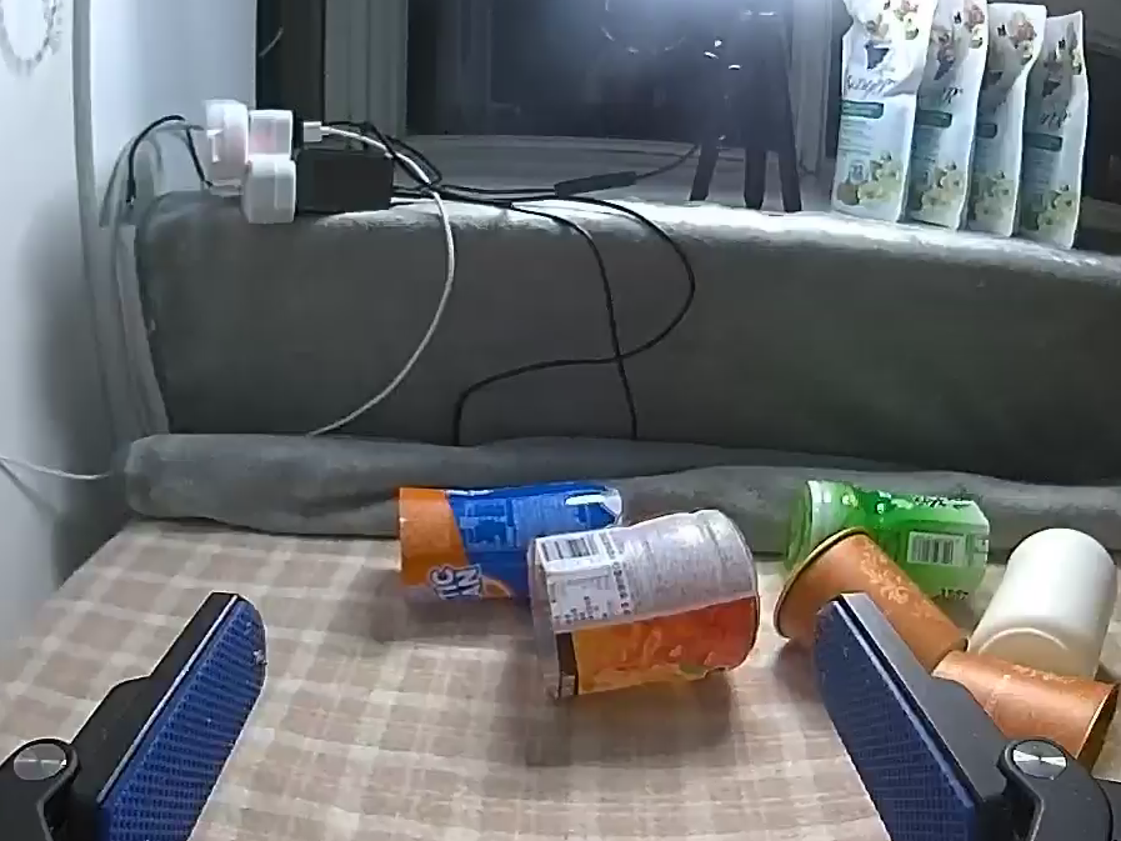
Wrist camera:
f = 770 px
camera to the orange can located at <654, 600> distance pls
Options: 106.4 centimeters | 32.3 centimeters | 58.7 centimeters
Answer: 32.3 centimeters
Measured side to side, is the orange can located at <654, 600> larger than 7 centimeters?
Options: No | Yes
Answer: Yes
